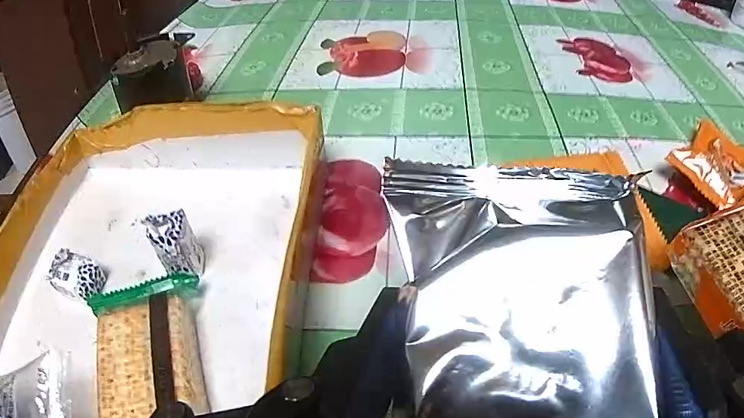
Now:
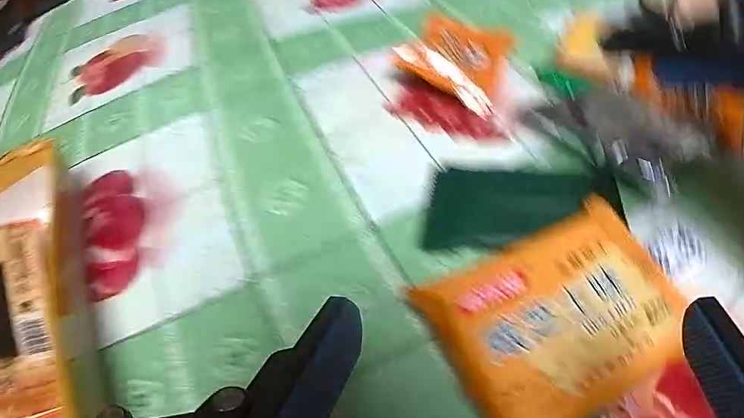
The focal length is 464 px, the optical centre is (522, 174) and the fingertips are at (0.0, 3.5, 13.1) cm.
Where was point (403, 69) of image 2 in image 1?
[674, 169]
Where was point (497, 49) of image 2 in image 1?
out of view
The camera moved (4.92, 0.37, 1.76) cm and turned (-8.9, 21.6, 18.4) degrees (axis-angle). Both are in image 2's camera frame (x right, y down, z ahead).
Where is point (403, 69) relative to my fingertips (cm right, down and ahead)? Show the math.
Same point in image 1: (674, 169)
Lens distortion: too large to triangulate
Depth by eye ≈ 26.7 cm
Right of the camera ≈ -7.1 cm
Down from the camera ≈ -6.3 cm
Offset = (right, down, depth) - fingertips = (-7.1, -6.3, 26.7) - (0.0, 3.5, 13.1) = (-7.1, -9.8, 13.6) cm
Would closing now pinch that exact spot? no
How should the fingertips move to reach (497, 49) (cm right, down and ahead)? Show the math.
Same point in image 1: out of view, so can't triangulate
Depth by eye ≈ 31.7 cm
Right of the camera ≈ -1.8 cm
Down from the camera ≈ -8.8 cm
Offset = (right, down, depth) - fingertips = (-1.8, -8.8, 31.7) - (0.0, 3.5, 13.1) = (-1.8, -12.3, 18.6) cm
Would closing now pinch that exact spot? no
